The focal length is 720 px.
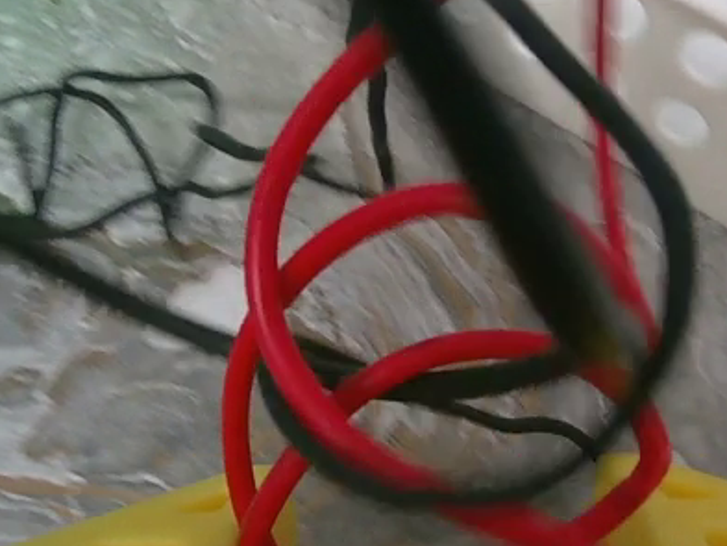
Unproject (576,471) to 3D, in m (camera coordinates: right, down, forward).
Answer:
(0.030, 0.028, 0.103)

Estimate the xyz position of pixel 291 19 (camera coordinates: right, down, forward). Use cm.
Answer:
(-1.5, -5.5, 15.5)

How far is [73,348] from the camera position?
0.124 metres

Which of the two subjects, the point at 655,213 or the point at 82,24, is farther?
the point at 82,24

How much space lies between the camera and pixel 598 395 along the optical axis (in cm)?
11.3

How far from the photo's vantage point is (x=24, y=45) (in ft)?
0.512

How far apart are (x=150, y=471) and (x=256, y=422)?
1.7 centimetres

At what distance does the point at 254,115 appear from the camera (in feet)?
0.470

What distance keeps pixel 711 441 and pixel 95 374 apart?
3.85 inches

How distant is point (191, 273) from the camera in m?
0.129

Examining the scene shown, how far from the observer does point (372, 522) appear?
108 millimetres

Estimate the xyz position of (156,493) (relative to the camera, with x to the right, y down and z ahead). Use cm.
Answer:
(-3.0, 3.2, 11.3)

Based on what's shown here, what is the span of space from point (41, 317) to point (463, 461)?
7.4 cm

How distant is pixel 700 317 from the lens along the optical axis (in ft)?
0.384

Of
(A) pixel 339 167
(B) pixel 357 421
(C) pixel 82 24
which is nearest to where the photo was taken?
(B) pixel 357 421

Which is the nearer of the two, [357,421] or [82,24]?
[357,421]

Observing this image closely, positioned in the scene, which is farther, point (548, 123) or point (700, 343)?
point (548, 123)

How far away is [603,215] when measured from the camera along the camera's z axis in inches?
4.84

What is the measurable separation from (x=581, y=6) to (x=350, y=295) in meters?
0.059

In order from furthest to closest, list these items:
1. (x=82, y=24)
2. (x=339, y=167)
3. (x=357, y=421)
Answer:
(x=82, y=24) → (x=339, y=167) → (x=357, y=421)

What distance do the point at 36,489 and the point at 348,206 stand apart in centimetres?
6.6

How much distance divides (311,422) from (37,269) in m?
0.087

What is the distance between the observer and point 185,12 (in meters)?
0.157
